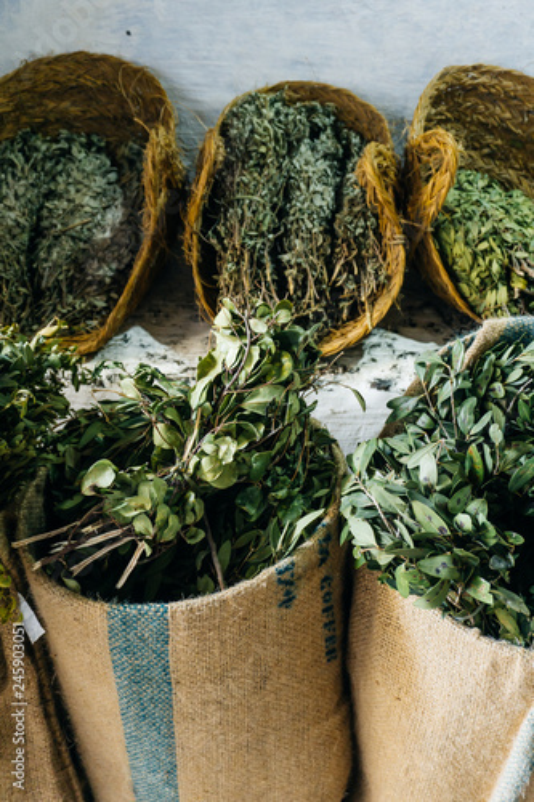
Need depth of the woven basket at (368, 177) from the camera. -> 130.2 cm
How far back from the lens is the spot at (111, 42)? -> 145.4 cm
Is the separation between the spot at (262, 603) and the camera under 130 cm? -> yes
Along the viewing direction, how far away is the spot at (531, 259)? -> 136.5 cm
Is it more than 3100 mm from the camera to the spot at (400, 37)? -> no
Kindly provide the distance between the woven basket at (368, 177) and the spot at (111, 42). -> 54.1 cm
